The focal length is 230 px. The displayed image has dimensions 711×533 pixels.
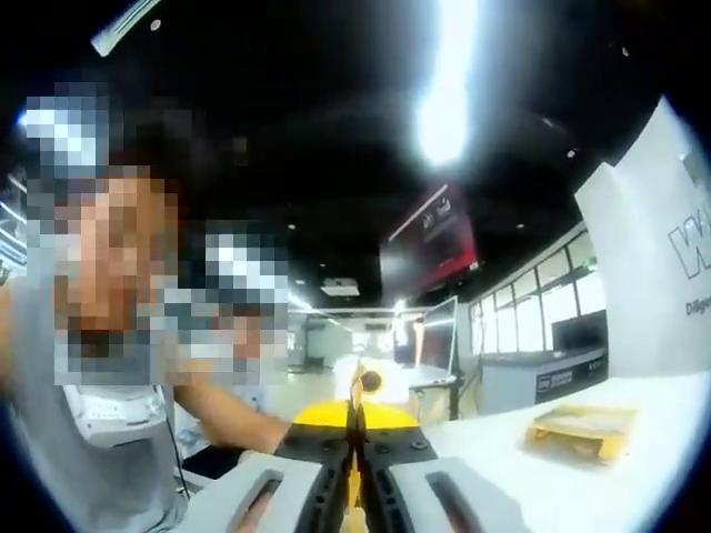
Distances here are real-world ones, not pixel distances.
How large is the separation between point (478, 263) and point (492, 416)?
0.448 metres

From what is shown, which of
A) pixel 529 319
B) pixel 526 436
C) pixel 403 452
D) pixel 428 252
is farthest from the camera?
pixel 529 319

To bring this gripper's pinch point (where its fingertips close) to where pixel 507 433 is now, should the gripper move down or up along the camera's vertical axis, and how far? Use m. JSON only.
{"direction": "down", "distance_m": 0.282}

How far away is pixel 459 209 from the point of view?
0.600 metres

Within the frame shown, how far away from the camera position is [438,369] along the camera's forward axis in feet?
2.318

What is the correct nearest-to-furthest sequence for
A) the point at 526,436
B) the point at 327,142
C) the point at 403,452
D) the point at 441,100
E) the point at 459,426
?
1. the point at 403,452
2. the point at 526,436
3. the point at 459,426
4. the point at 441,100
5. the point at 327,142

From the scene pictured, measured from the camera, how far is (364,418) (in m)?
0.088

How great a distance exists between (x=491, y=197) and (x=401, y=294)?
86.04 inches

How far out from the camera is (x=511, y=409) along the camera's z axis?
170.6cm

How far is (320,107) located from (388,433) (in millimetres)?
2111

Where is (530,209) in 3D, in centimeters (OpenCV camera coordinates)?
(223.2, -102.8, 226.9)

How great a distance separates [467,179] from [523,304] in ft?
10.055

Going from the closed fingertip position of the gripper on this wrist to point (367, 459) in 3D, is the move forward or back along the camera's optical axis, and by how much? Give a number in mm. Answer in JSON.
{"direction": "back", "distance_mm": 67}

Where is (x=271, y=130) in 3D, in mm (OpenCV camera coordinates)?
(-769, -1424, 1636)

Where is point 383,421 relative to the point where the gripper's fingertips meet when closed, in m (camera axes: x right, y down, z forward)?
(0.000, -0.001, -0.043)

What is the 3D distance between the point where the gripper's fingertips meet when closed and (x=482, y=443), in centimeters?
45.5

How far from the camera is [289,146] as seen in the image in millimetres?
1821

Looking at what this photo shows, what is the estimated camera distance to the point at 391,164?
2035 millimetres

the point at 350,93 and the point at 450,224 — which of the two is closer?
the point at 450,224

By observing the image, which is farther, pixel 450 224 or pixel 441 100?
pixel 441 100

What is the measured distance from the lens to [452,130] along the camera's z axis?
131.5 cm

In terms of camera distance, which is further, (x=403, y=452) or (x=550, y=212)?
(x=550, y=212)

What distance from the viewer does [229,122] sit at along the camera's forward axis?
57.87 inches

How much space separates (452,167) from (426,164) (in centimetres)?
27.3

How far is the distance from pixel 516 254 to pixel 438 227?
383.9 cm

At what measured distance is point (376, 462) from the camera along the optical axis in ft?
0.193

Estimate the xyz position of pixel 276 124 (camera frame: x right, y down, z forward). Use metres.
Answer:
(-0.716, -1.448, 1.591)
